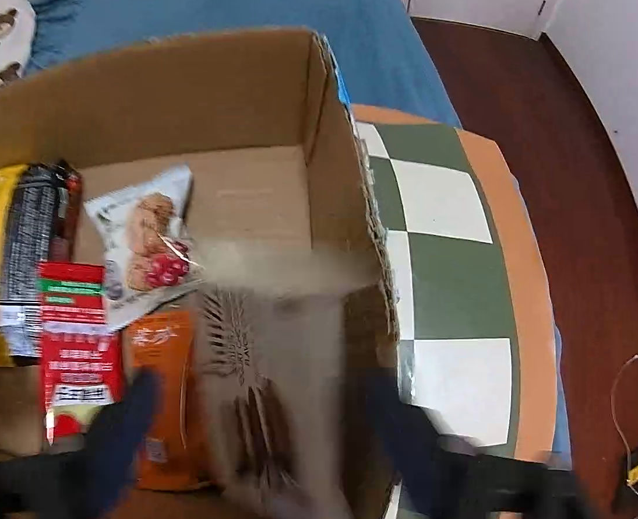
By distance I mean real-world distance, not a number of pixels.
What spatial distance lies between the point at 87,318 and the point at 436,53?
1690mm

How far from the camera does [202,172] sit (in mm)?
253

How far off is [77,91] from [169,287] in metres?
0.142

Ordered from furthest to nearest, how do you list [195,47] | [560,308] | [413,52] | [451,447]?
[560,308], [413,52], [195,47], [451,447]

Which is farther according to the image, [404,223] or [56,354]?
[404,223]

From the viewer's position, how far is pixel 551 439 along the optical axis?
8.10 inches

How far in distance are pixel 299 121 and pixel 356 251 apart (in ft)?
0.419

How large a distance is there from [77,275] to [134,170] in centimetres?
9.5

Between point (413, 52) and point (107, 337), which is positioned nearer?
point (107, 337)

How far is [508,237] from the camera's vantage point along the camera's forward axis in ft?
0.887

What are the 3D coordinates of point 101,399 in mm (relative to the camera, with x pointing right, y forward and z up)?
(-136, 186, -90)

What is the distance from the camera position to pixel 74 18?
839 mm

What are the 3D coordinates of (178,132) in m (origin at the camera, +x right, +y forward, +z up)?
(-0.097, 0.230, 0.092)

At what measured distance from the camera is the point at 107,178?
24.4 centimetres

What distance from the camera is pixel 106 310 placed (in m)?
0.203

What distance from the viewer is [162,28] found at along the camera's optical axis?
2.618 ft

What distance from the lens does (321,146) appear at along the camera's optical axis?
20.4 centimetres
